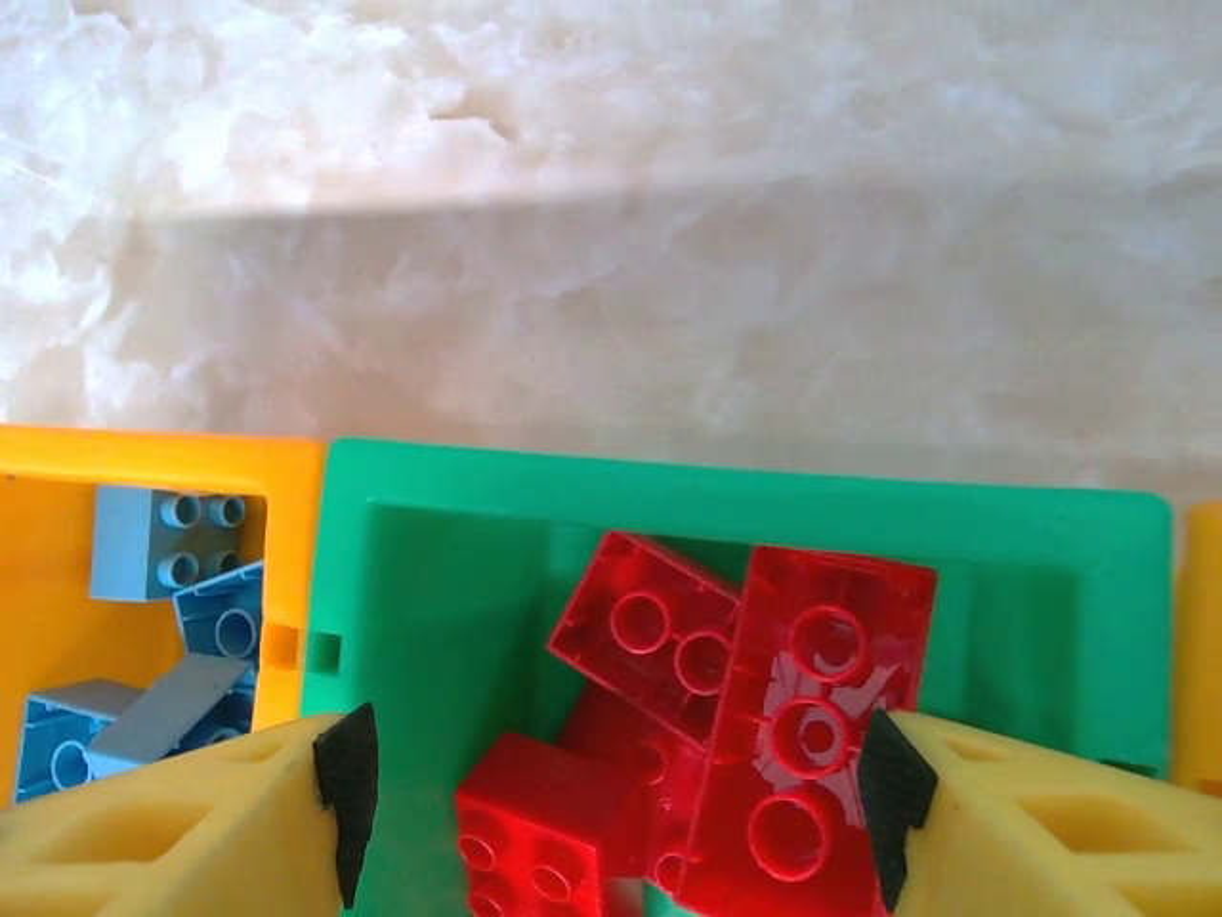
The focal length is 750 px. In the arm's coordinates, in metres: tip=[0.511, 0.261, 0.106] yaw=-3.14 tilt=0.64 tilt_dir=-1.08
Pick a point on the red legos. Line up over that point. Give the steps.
Red legos: pixel (812, 698)
Spot straight below the gripper: (719, 668)
Error right in the picture ≈ 0.021 m
Error up in the picture ≈ 0.000 m
Picture right, in the arm's axes = (cos(yaw), sin(yaw)) = (cos(-3.14), sin(-3.14)) = (-1.000, -0.002)
Picture up, in the arm's axes = (-sin(yaw), cos(yaw)) = (0.002, -1.000)
Move = error right × picture right + error up × picture up = 0.021 × (-1.000, -0.002) + 0.000 × (0.002, -1.000) = (-0.021, 0.000) m
Target = tip + move = (0.511, 0.261) + (-0.021, 0.000) = (0.490, 0.261) m
Distance to move = √((-0.021)² + 0.000²) = 0.021 m
Lined up before the move (within 0.02 m)? 0.021 ≥ 0.02, so no
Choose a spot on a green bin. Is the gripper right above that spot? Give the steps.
Green bin: pixel (745, 499)
Spot straight below the gripper: (719, 668)
Error right in the picture ≈ 0.015 m
Error up in the picture ≈ 0.032 m
Picture right, in the arm's axes = (cos(yaw), sin(yaw)) = (cos(-3.14), sin(-3.14)) = (-1.000, -0.002)
Picture up, in the arm's axes = (-sin(yaw), cos(yaw)) = (0.002, -1.000)
Move = error right × picture right + error up × picture up = 0.015 × (-1.000, -0.002) + 0.032 × (0.002, -1.000) = (-0.015, -0.032) m
Target = tip + move = (0.511, 0.261) + (-0.015, -0.032) = (0.496, 0.229) m
Distance to move = √((-0.015)² + (-0.032)²) = 0.035 m
Lined up (within 0.02 m)? 0.035 ≥ 0.02, so no
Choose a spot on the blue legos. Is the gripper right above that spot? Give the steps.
Blue legos: pixel (182, 545)
Spot straight below the gripper: (719, 668)
Error right in the picture ≈ -0.144 m
Error up in the picture ≈ 0.026 m
Picture right, in the arm's axes = (cos(yaw), sin(yaw)) = (cos(-3.14), sin(-3.14)) = (-1.000, -0.002)
Picture up, in the arm's axes = (-sin(yaw), cos(yaw)) = (0.002, -1.000)
Move = error right × picture right + error up × picture up = -0.144 × (-1.000, -0.002) + 0.026 × (0.002, -1.000) = (0.144, -0.026) m
Target = tip + move = (0.511, 0.261) + (0.144, -0.026) = (0.655, 0.235) m
Distance to move = √(0.144² + (-0.026)²) = 0.146 m
Lined up (within 0.02 m)? 0.146 ≥ 0.02, so no
